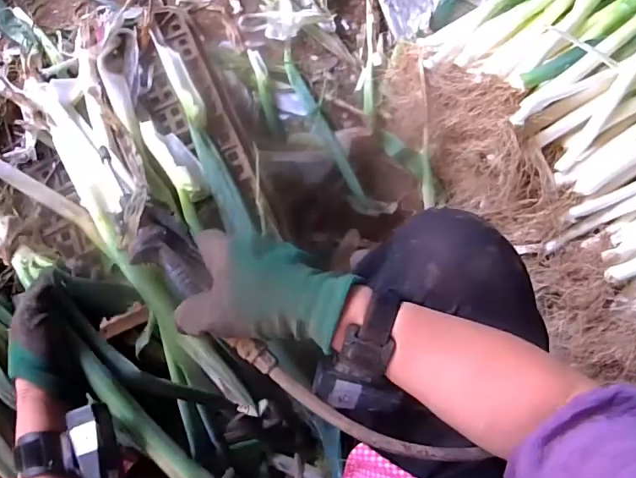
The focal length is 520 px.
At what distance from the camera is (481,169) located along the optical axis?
0.785 m

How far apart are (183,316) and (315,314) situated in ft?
0.349

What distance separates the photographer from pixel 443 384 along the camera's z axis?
1.153ft

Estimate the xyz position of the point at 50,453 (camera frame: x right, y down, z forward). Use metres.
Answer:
(-0.205, 0.161, 0.336)

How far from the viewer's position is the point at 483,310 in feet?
1.312

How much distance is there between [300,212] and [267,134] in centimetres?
14.7

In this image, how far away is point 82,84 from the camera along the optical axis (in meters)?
0.588

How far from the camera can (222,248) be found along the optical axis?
41.2cm

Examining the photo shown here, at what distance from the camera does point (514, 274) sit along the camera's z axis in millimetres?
411

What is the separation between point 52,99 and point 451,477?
614 mm

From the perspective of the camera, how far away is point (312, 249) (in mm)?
848

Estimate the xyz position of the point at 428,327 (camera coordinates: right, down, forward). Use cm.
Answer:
(8.0, 6.3, 36.4)

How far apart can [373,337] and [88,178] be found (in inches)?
15.00

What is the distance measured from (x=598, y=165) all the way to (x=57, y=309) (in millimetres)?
741

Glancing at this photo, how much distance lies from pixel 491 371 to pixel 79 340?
1.085 feet

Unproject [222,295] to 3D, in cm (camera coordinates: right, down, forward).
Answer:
(-7.2, 4.2, 38.6)

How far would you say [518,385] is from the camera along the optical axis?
1.104ft

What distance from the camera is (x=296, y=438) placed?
0.734 m
